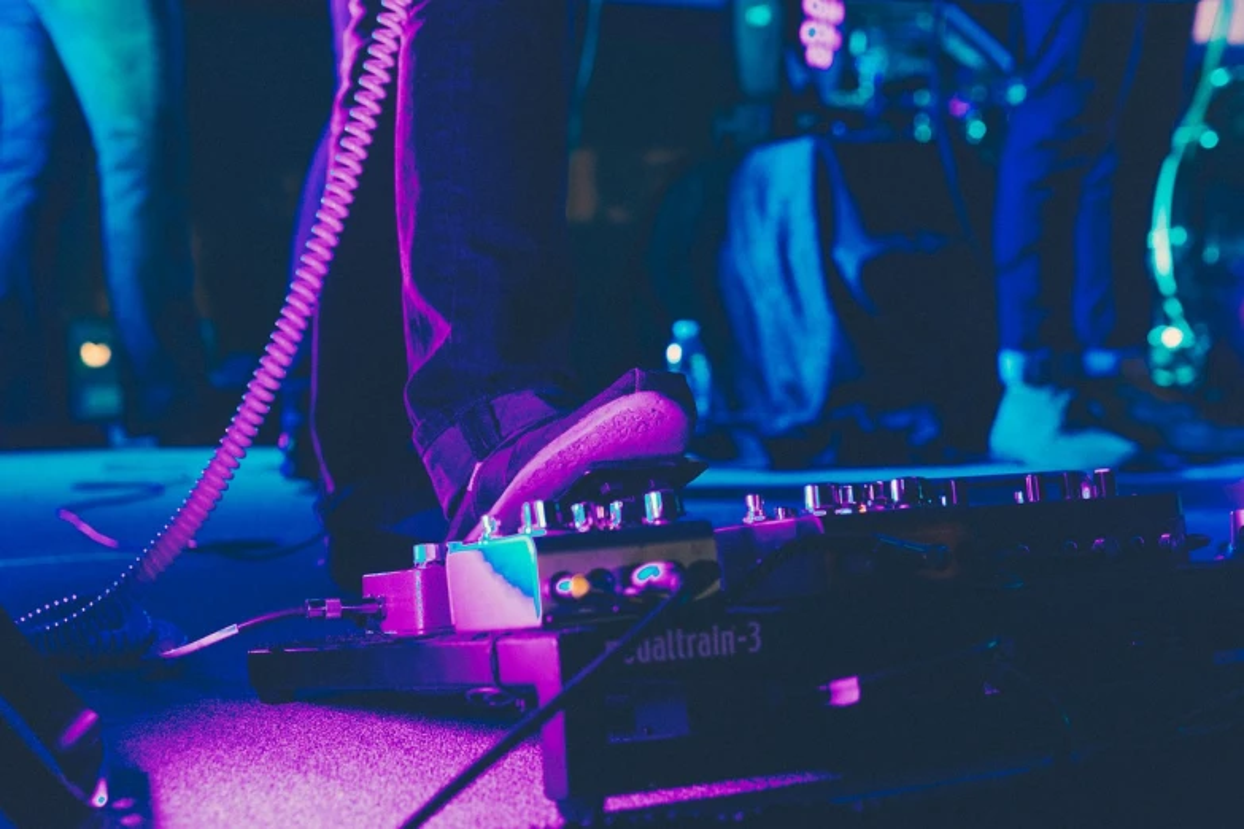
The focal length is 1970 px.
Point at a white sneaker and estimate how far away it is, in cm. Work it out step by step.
Location: (1050, 434)
Edge pixels: (996, 415), (1128, 459)
Size in the image = √((1128 − 996)² + (459 − 415)²) = 139 px
Actual size ≈ 23.1 cm
Distance = focal length × actual size ÷ size in the image = 1970 × 23.1 ÷ 139 = 327.4 cm
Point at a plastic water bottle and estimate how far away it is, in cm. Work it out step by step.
Location: (691, 364)
Edge pixels: (679, 320), (706, 421)
Size in the image = √((706 − 679)² + (421 − 320)²) = 105 px
Actual size ≈ 22.7 cm
Distance = focal length × actual size ÷ size in the image = 1970 × 22.7 ÷ 105 = 425.9 cm
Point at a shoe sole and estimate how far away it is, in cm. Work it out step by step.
Location: (594, 447)
Edge pixels: (464, 539), (680, 407)
Size in the image = √((680 − 464)² + (539 − 407)²) = 253 px
Actual size ≈ 21.7 cm
Distance = focal length × actual size ÷ size in the image = 1970 × 21.7 ÷ 253 = 169.0 cm
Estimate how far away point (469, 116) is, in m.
1.923
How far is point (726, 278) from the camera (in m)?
3.931
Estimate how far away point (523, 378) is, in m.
1.936
